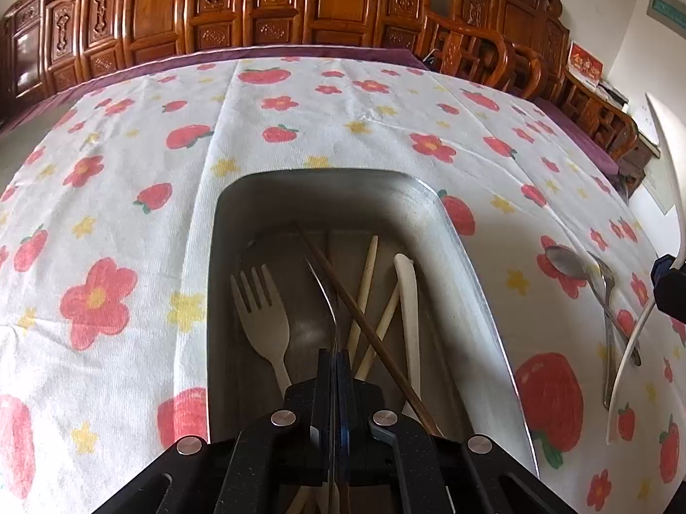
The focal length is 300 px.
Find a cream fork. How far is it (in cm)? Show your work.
Position in the image: (261, 315)
Endpoints: (247, 338), (288, 324)
Size in the image = √((288 - 247)² + (338 - 324)²) = 43 px
Physical size ≈ 2.4 cm
Depth = focal length × physical size / size in the image = 300 × 2.4 / 43 = 16.7 cm
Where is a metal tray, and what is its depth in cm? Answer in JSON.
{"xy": [475, 288], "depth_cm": 13.2}
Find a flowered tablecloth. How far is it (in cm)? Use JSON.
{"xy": [104, 205], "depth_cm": 20.1}
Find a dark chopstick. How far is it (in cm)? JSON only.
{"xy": [359, 315], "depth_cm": 16.0}
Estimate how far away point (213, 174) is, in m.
0.229
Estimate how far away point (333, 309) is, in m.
0.170
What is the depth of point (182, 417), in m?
0.131
